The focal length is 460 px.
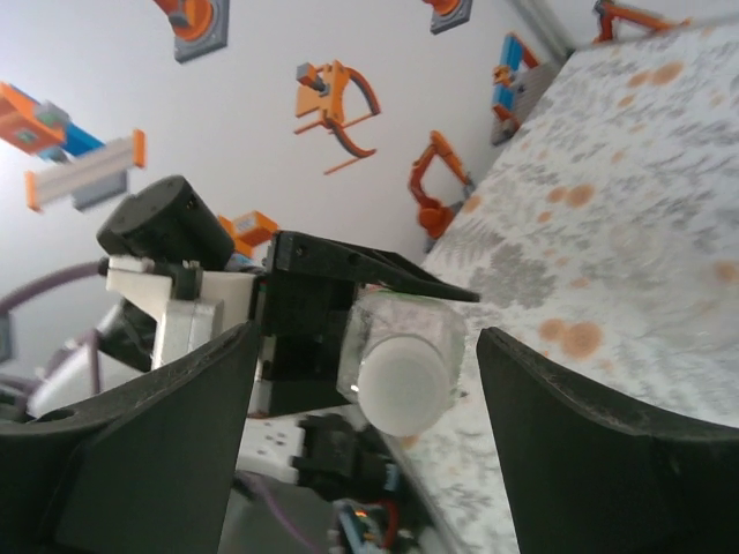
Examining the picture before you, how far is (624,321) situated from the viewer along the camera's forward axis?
0.479 metres

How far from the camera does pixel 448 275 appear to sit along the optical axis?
752 mm

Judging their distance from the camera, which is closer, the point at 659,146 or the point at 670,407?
the point at 670,407

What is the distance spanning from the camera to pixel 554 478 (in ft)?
0.286

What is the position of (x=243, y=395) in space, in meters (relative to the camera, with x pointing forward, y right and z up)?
(0.133, -0.038, -0.035)

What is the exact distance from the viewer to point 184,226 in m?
0.288

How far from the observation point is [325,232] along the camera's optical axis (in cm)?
81.8

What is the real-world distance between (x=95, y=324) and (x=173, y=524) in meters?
0.755

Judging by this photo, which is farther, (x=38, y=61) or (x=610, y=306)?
(x=38, y=61)

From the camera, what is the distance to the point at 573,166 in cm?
66.1

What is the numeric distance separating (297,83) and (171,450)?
0.729 m

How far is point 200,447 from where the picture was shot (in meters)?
0.101

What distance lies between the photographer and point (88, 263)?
694 mm

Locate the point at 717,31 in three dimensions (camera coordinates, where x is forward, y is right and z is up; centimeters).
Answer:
(58.9, 45.1, 31.8)

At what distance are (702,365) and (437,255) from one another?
0.461m

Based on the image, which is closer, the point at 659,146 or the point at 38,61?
the point at 659,146

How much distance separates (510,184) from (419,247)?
0.222m
